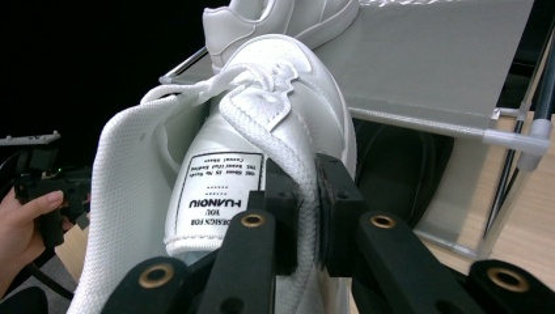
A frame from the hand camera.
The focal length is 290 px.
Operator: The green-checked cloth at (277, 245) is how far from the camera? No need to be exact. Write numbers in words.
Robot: No green-checked cloth in view
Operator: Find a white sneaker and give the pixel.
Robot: (275, 92)
